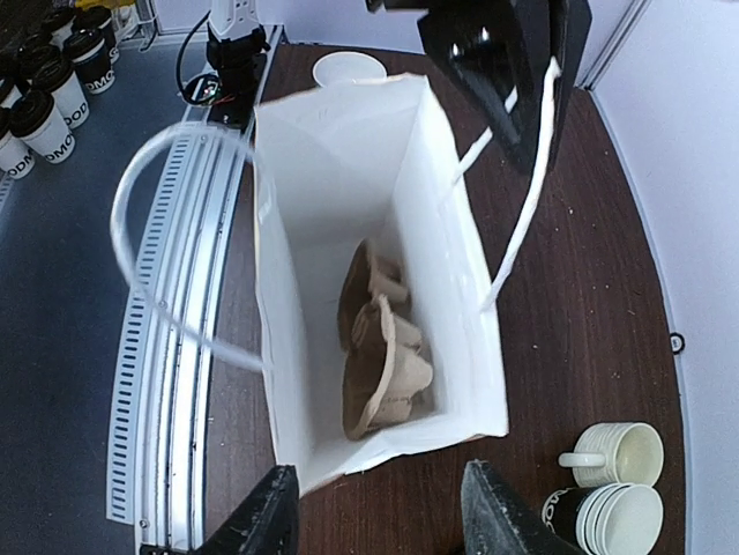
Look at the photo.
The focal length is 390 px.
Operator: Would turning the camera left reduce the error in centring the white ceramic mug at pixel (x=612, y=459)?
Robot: no
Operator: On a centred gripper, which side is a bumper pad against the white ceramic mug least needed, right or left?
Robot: left
